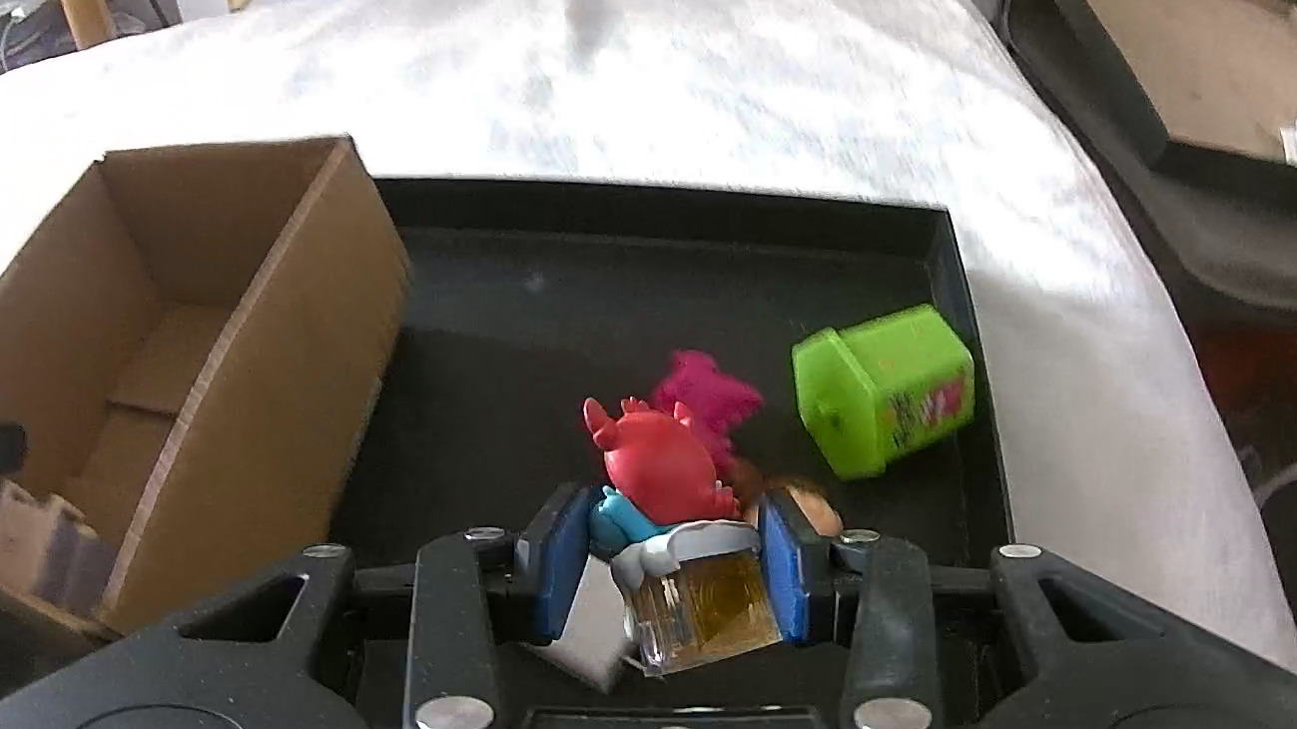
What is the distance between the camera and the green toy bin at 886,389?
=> 0.231 meters.
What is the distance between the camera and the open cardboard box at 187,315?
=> 0.305 meters.
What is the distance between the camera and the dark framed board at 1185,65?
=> 0.502 meters.
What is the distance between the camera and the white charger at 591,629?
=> 0.206 meters.
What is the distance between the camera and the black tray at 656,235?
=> 0.344 meters.
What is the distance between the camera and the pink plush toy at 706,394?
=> 0.254 meters.
